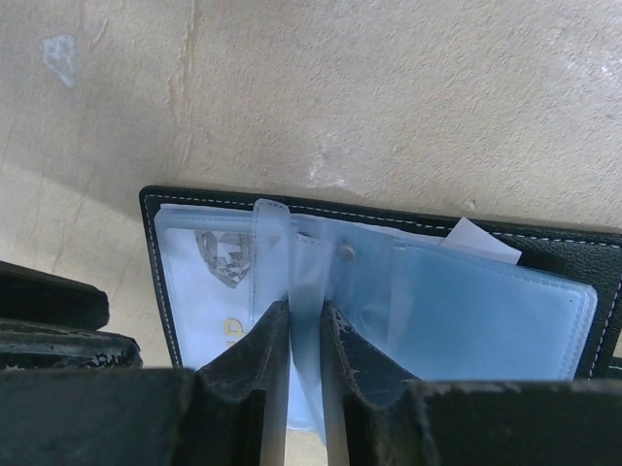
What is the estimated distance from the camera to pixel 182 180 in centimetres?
15.3

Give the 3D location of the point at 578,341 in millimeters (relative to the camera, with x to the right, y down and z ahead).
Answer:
(70, 28, 109)

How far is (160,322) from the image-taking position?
188mm

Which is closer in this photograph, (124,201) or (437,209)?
(437,209)

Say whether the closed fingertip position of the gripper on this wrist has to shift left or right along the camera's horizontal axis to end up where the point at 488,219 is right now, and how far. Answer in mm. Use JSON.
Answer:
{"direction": "right", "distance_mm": 53}

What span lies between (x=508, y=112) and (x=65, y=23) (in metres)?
0.145

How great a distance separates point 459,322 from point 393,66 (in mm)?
76

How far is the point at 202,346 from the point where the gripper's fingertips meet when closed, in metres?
0.051

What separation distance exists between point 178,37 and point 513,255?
11.9 centimetres

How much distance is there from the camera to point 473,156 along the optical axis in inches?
4.59

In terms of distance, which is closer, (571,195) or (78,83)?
(571,195)

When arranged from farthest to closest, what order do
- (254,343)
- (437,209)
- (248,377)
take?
(437,209) > (254,343) > (248,377)

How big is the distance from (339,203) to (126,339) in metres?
0.074

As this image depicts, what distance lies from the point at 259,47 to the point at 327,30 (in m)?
0.021

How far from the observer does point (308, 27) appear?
0.386ft

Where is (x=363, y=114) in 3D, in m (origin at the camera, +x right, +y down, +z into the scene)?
(0.015, -0.034, 0.122)

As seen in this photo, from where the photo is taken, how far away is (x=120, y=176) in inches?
6.37

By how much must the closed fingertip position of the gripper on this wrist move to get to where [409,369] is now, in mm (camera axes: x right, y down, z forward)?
(35, 18, -7)

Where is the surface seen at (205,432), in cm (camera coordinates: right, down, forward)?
(-1.0, 1.9, 3.9)

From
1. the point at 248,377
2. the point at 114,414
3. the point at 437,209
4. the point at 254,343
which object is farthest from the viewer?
the point at 437,209

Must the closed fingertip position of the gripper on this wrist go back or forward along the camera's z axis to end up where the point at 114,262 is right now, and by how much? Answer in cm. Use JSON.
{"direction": "forward", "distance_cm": 3.5}

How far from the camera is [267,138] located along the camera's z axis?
135 mm

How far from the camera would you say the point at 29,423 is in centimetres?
3.1

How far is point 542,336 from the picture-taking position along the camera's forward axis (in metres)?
0.112

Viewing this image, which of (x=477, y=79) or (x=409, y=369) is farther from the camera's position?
(x=409, y=369)

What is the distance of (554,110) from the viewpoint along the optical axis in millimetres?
106

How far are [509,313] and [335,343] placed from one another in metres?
0.052
